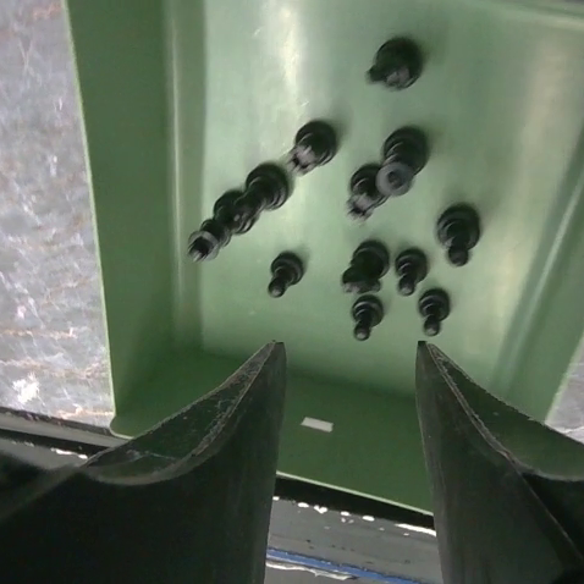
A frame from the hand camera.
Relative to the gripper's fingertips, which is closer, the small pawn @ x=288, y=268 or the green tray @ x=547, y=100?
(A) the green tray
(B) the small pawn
B
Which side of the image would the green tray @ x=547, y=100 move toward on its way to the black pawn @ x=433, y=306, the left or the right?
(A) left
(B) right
A
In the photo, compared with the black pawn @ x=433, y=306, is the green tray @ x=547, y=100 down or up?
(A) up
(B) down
A
